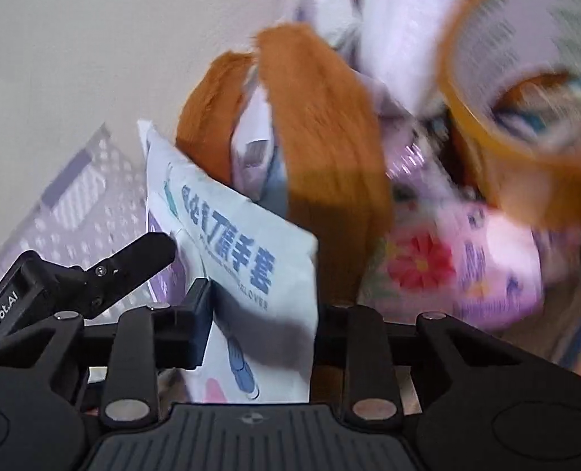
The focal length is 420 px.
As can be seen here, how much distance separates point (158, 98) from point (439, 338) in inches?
23.33

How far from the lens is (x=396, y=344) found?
0.096m

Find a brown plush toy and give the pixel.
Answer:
(314, 126)

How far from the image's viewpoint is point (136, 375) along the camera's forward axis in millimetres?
70

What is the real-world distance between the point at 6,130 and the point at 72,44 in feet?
0.859

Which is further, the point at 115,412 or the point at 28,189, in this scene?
the point at 28,189

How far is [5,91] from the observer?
586 millimetres

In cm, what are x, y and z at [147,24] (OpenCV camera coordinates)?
(-19.0, -28.6, 49.7)

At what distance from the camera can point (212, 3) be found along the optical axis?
0.472m

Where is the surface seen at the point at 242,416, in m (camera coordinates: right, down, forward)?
(-0.007, 0.028, 0.060)

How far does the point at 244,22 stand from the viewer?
0.492m

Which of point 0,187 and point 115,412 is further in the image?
point 0,187

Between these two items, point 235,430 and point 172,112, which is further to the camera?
point 172,112

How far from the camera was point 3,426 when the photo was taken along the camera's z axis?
0.156 ft

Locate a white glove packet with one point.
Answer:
[246, 267]

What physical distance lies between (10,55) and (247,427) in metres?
0.732

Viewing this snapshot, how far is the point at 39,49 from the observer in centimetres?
52.7

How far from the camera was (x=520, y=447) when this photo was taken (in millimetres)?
50

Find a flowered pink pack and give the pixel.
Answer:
(460, 267)

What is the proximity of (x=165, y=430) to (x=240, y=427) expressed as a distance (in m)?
0.011
